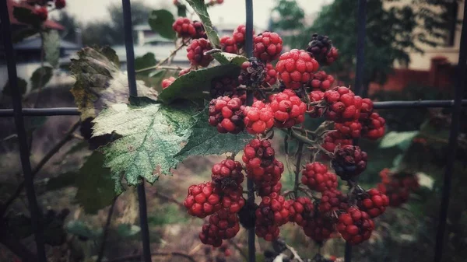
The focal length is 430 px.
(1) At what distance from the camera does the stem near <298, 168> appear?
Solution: 18.6 cm
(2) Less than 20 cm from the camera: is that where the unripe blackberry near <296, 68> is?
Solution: yep
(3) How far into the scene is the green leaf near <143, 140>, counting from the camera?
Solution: 15.6 cm
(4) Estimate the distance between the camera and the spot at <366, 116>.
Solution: 17.8 cm
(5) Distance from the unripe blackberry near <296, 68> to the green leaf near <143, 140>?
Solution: 6.1 cm
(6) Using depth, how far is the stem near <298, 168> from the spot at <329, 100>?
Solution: 4.0 cm
